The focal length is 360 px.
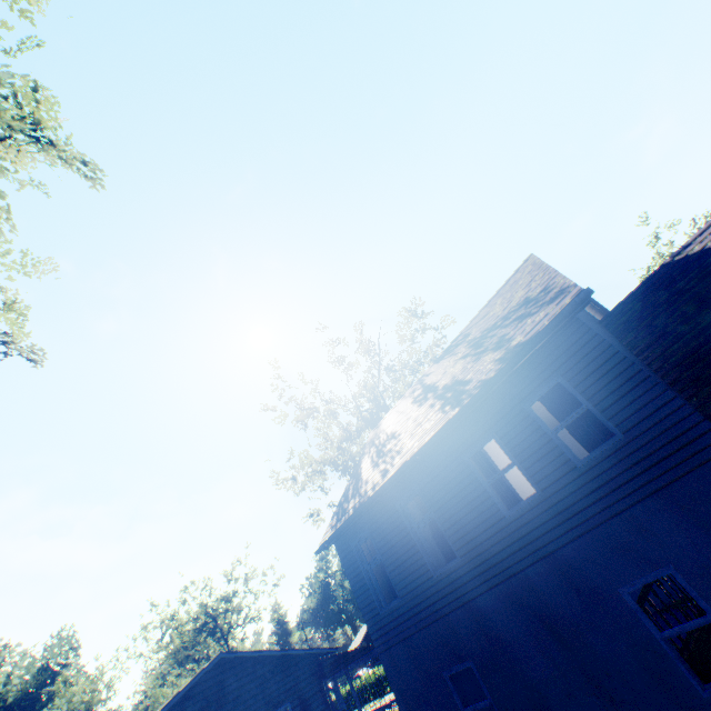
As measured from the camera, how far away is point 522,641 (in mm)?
7594

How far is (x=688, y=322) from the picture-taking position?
26.5 feet

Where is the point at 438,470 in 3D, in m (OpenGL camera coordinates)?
(2.22, -3.08, -9.52)

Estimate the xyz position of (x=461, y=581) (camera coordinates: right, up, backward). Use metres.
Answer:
(2.60, -5.54, -8.72)

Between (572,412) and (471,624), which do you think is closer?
(572,412)

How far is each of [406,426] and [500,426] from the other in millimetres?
4687

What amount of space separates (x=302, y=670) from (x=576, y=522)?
64.2 feet

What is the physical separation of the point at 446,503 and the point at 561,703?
411 centimetres

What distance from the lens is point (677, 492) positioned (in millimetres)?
6086

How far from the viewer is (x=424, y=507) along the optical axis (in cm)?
1018

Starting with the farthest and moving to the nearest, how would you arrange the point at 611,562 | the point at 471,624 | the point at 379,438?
the point at 379,438, the point at 471,624, the point at 611,562

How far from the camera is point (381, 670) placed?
33719mm

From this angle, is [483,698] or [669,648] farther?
[483,698]

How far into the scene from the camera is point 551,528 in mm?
7418

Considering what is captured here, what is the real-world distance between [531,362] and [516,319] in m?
2.07

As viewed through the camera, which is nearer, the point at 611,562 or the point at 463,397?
the point at 611,562

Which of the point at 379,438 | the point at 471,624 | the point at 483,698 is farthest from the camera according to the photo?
the point at 379,438

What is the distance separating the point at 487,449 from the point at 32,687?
10846cm

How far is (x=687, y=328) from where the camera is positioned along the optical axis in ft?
26.3

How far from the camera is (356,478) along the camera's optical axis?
14328 mm

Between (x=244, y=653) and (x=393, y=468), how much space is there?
1534 cm

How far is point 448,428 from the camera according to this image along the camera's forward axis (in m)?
8.99

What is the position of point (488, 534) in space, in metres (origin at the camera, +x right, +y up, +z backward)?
(3.12, -4.22, -8.37)
